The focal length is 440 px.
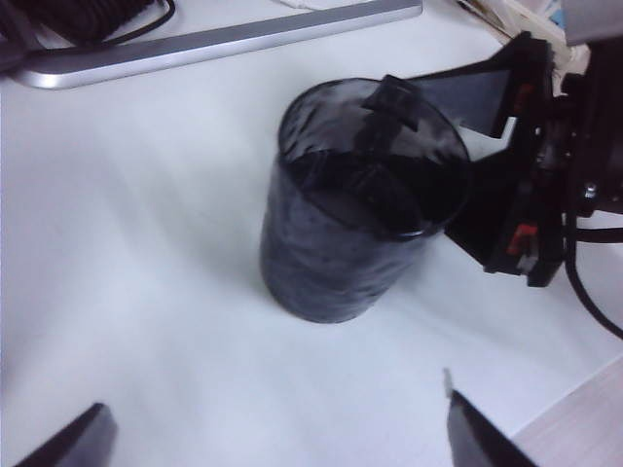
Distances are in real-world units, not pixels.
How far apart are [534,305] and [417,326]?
0.079 m

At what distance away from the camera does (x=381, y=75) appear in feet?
1.108

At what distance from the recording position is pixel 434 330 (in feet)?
0.787

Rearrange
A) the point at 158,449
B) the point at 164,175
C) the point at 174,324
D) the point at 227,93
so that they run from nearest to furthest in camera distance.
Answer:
1. the point at 158,449
2. the point at 174,324
3. the point at 164,175
4. the point at 227,93

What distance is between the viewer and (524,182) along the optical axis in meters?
0.185

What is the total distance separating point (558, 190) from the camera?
0.609 ft

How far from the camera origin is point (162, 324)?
0.689 ft

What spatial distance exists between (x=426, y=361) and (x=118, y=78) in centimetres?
25.0

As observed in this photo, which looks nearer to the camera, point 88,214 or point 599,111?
point 599,111

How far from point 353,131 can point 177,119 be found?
5.01 inches

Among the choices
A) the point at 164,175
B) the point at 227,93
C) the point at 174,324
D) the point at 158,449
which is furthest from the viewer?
the point at 227,93

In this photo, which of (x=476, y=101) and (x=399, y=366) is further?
(x=476, y=101)

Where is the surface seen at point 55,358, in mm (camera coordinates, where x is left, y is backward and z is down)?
(115, -193, 54)

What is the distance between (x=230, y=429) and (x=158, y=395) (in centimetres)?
3.5

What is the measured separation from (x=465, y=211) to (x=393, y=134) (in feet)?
0.178

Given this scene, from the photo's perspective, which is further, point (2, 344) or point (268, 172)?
point (268, 172)

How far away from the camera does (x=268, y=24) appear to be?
333 millimetres

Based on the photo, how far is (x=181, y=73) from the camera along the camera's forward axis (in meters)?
0.293

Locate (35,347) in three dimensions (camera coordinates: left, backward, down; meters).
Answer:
(0.124, -0.193, 0.049)

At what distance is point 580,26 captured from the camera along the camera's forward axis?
176mm

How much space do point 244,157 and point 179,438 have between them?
0.158 metres

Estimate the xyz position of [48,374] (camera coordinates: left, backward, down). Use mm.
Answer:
(116, -189, 60)

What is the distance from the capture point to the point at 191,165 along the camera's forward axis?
0.259m
